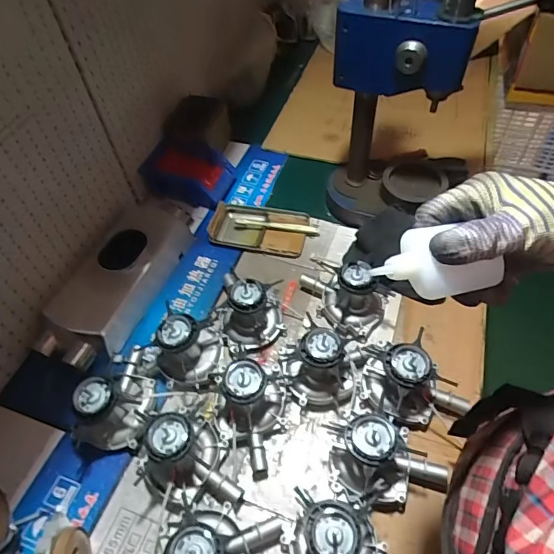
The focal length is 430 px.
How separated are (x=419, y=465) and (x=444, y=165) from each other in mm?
683

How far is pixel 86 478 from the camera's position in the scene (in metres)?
0.618

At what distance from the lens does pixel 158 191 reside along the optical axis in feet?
3.157

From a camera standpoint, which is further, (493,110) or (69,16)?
(493,110)

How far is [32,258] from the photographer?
0.710 m

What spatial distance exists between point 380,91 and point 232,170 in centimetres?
39.5

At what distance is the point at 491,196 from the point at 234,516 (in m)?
0.501

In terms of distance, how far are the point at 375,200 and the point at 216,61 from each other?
0.690 metres

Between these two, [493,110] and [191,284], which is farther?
[493,110]

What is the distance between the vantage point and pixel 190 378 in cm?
67.8

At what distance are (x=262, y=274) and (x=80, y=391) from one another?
401 mm

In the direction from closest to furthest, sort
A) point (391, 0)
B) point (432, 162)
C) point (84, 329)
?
point (391, 0)
point (84, 329)
point (432, 162)

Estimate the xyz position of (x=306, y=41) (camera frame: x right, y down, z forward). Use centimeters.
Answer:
(9.7, -78.5, 142.5)

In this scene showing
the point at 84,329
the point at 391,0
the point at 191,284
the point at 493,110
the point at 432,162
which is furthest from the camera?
the point at 493,110

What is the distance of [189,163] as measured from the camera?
0.972 metres

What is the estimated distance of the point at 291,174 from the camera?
3.400 ft

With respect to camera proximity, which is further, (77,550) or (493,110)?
(493,110)

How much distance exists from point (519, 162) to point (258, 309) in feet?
4.232

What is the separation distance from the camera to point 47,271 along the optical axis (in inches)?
29.56

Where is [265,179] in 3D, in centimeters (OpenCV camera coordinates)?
(-2.6, -23.1, 101.4)

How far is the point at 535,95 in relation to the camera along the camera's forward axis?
4.261 ft

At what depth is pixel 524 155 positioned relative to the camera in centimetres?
148.3

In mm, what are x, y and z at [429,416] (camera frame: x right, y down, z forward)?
(222, 202, 620)
